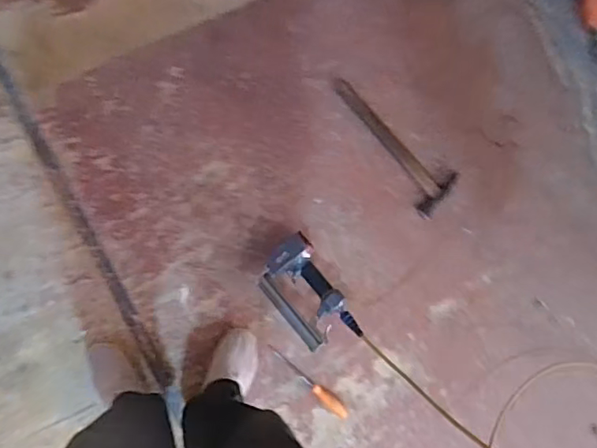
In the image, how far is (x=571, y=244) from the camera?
136.8 centimetres

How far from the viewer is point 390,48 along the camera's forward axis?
1.31 m

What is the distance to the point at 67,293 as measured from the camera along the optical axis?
3.847ft

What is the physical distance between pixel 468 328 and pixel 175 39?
95.5 cm

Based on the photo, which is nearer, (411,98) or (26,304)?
(26,304)

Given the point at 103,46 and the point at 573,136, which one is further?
the point at 573,136

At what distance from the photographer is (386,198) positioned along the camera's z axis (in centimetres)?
129.0

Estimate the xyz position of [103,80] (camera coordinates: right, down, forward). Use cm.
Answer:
(-40.9, -30.1, 117.8)

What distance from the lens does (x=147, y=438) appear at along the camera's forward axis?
3.359 ft

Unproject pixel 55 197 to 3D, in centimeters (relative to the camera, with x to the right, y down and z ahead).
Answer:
(-50.6, -5.5, 116.8)

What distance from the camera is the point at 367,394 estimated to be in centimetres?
131.9

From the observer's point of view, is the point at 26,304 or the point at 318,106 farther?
the point at 318,106

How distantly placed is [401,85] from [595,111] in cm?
50.1

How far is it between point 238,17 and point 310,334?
710 mm

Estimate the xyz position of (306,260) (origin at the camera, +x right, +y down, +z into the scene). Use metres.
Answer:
(0.018, 0.081, 1.232)

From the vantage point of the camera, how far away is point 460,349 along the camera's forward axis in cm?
135.7

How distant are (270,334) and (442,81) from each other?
722 mm

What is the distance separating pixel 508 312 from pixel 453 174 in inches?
14.52

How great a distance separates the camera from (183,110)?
1.23m

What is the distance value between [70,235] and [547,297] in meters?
1.12

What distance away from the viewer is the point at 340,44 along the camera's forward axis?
129.1 centimetres
